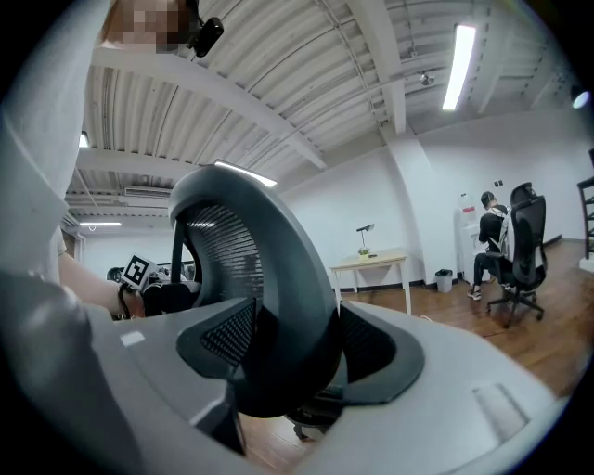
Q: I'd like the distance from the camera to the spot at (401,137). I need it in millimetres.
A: Estimated at 1774 mm.
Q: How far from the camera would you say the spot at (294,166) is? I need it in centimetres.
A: About 303.2 cm.
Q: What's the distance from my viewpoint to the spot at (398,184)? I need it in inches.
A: 81.7 in.
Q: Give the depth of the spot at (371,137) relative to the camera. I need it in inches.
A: It's roughly 86.0 in from the lens.
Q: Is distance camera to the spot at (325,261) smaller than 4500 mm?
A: Yes.
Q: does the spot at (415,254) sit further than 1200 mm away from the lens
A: Yes.
